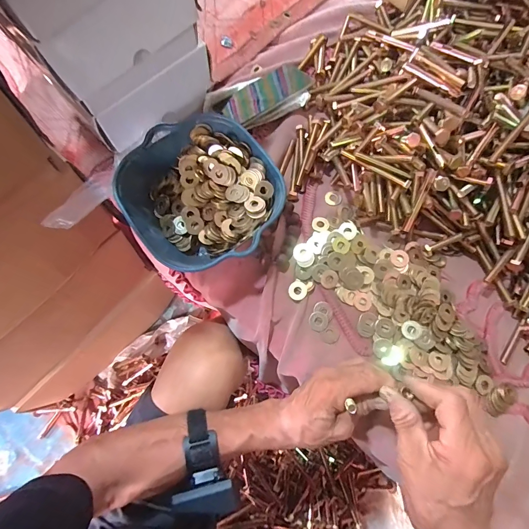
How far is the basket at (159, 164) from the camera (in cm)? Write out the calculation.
Edges: (150, 129), (248, 255)
Real span ≈ 21.7 cm
Span in pixels = √((248 − 150)² + (255 − 129)²) = 160 px
Focal length ≈ 330 px
Depth = focal length × real span / span in pixels = 330 × 21.7 / 160 = 44.8 cm
